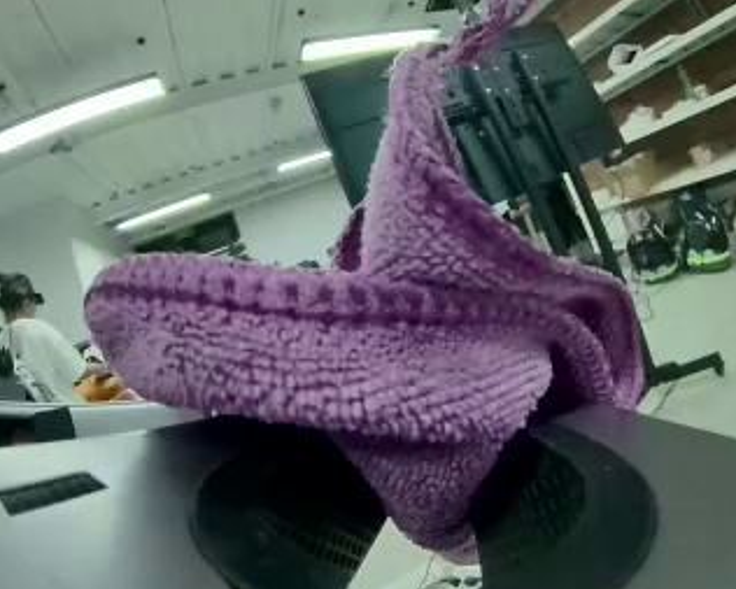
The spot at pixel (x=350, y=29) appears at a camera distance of 253.8 cm.
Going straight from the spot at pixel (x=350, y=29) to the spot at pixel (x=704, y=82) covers 298.9 cm.
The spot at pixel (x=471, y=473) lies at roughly 8.2 cm from the camera.
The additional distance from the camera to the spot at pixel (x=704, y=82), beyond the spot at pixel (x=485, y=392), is 145.7 cm.
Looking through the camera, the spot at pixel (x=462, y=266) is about 7.3 cm away.
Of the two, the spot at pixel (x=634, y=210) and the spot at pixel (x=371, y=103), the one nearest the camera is the spot at pixel (x=371, y=103).
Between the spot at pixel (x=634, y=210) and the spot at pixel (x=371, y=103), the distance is 245.4 cm.
